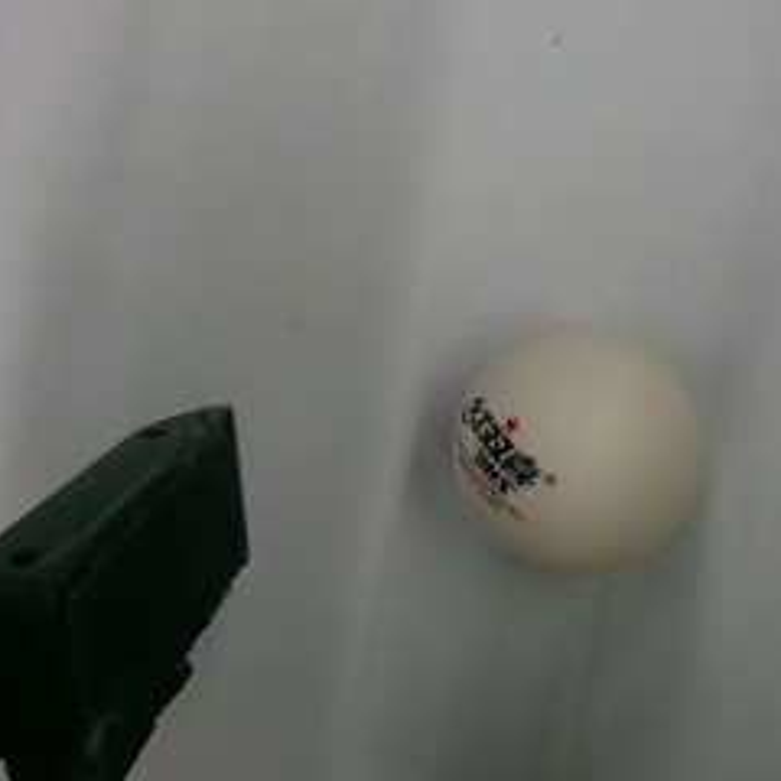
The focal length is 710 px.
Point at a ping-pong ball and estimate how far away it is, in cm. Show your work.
Location: (574, 421)
Endpoints: (453, 450), (701, 450)
Size in the image = 701 - 453 = 248 px
True size ~ 3.6 cm
Distance from the camera = focal length * true size / size in the image = 710 * 3.6 / 248 = 10.3 cm
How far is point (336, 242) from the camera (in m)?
0.135
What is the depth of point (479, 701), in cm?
13.8
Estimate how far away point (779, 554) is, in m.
0.136
